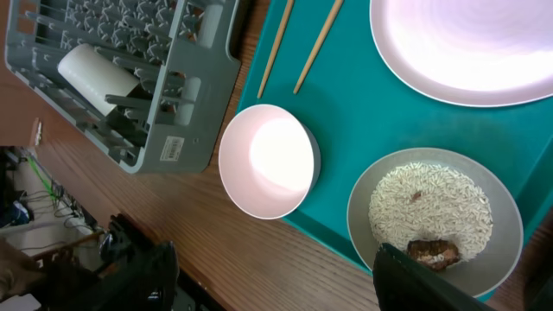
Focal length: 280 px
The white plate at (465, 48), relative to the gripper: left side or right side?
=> Hmm, right.
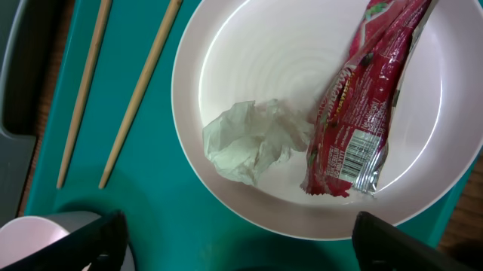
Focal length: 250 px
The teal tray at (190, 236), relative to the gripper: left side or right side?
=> Hmm, left.
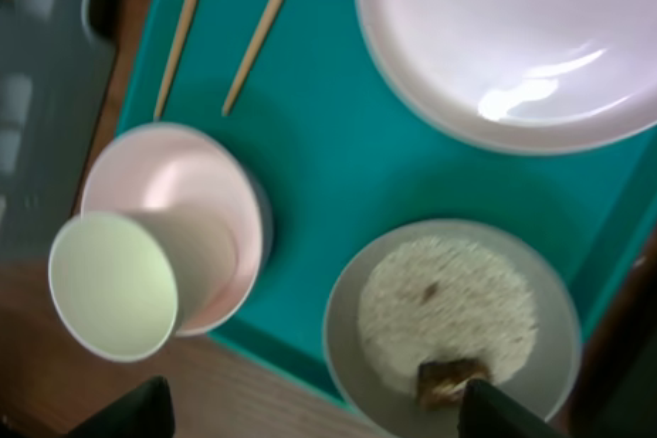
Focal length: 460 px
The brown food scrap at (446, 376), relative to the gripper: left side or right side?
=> Hmm, right.
